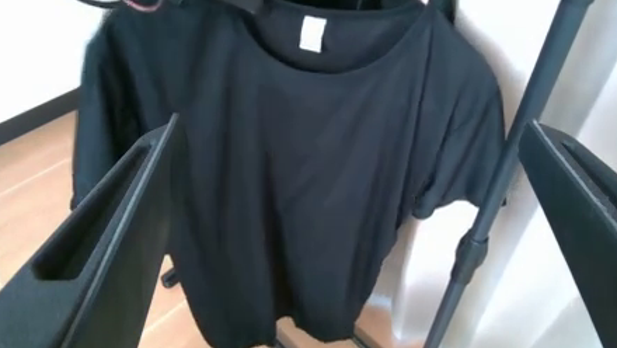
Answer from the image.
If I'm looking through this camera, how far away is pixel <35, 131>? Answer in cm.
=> ~183.8 centimetres
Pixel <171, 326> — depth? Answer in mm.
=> ~1279 millimetres
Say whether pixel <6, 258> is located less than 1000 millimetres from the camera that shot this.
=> No
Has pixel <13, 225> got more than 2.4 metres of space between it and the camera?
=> No
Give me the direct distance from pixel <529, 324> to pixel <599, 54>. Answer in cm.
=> ~65.5 centimetres
